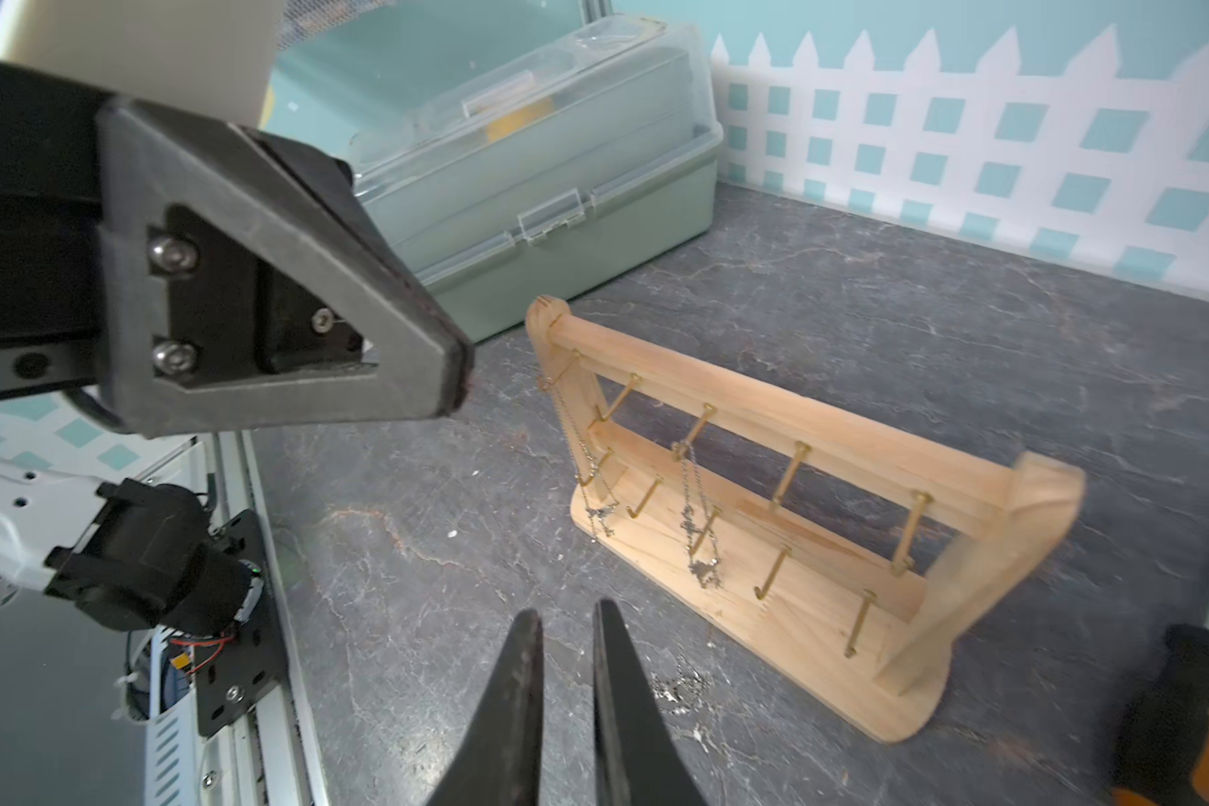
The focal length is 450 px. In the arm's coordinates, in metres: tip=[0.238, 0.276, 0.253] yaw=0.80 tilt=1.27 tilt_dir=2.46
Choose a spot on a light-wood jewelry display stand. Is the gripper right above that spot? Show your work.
Light-wood jewelry display stand: pixel (800, 616)
Where the gripper would land: (678, 797)
Error right in the image: about 0.092 m
Error up in the image: about 0.078 m
Image right, in the arm's axes = (cos(yaw), sin(yaw)) = (cos(0.80), sin(0.80)) = (0.697, 0.717)
Image up, in the arm's axes = (-sin(yaw), cos(yaw)) = (-0.717, 0.697)
Move = error right * image right + error up * image up = 0.092 * (0.697, 0.717) + 0.078 * (-0.717, 0.697) = (0.008, 0.120) m
Target = tip + move = (0.238, 0.276) + (0.008, 0.120) = (0.246, 0.396) m
Length of the move = sqrt(0.008^2 + 0.120^2) = 0.120 m
Lined up (within 0.02 m)? 0.120 >= 0.02, so no
